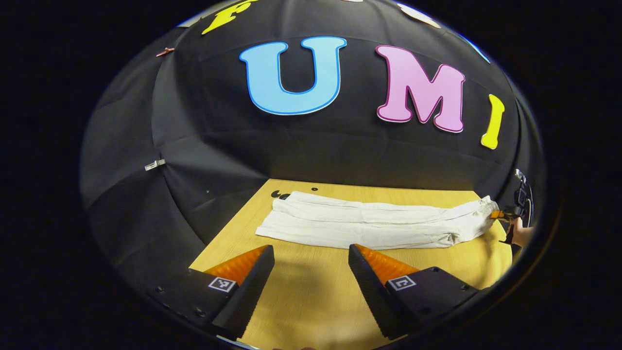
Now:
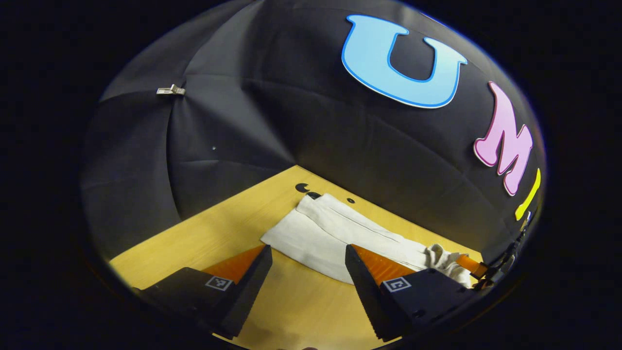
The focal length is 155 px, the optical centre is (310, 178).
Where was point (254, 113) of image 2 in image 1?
[221, 157]
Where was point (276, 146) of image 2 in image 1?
[249, 172]
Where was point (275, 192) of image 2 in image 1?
[258, 204]
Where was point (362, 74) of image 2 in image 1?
[268, 105]
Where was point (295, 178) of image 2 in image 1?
[270, 188]
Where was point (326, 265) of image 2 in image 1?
[299, 236]
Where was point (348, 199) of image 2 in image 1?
[312, 189]
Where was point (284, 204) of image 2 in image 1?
[266, 210]
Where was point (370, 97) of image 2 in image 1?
[283, 119]
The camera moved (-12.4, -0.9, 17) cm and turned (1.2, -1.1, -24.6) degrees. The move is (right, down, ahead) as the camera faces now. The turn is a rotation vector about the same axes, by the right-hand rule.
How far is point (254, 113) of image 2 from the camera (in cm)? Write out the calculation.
Same point in image 1: (221, 157)
Lens distortion: too large to triangulate
Depth: about 43.9 cm
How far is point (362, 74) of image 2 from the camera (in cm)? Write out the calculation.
Same point in image 1: (268, 105)
Lens distortion: too large to triangulate
Depth: about 26.5 cm
